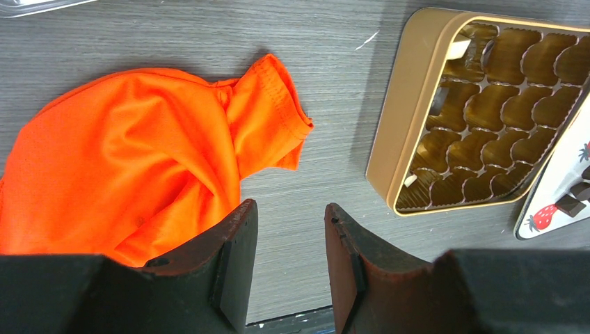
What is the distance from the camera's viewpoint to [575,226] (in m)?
0.55

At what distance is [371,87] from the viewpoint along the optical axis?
0.28 metres

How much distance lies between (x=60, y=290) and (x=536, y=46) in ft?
1.08

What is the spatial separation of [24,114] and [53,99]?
0.075 ft

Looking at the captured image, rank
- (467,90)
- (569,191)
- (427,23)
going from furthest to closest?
1. (569,191)
2. (467,90)
3. (427,23)

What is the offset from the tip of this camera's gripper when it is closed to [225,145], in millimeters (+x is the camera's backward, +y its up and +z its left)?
(-91, 36, 53)

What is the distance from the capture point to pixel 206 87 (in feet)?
0.71

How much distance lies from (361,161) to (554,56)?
7.37 inches

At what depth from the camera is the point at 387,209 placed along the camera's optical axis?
0.37 meters

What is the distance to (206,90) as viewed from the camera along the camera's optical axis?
217 mm

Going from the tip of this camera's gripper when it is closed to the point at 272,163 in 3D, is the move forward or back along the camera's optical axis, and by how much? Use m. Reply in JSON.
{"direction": "forward", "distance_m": 0.108}

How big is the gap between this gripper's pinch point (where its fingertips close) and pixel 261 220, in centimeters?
18.1

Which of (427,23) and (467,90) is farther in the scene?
(467,90)

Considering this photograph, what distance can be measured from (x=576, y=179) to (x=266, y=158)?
50.2cm

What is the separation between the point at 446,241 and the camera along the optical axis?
0.45 metres

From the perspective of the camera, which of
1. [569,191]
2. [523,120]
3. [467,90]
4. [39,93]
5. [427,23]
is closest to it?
[39,93]

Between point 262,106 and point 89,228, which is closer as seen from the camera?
point 262,106

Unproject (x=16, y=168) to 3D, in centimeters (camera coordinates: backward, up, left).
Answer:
(-20.6, 0.0, 19.3)

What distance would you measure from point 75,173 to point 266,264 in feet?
0.73

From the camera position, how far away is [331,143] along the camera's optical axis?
0.30 meters

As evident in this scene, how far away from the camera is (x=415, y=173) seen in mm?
309

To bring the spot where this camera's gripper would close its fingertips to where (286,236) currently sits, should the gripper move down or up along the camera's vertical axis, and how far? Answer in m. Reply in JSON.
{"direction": "down", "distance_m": 0.060}

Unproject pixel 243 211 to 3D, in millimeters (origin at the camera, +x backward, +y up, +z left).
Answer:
(-123, -17, 21)

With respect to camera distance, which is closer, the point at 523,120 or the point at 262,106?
the point at 262,106

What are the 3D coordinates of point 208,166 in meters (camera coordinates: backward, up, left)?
(-0.231, 0.002, 0.066)

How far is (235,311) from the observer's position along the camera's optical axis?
0.308 ft

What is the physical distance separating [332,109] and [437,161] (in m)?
0.12
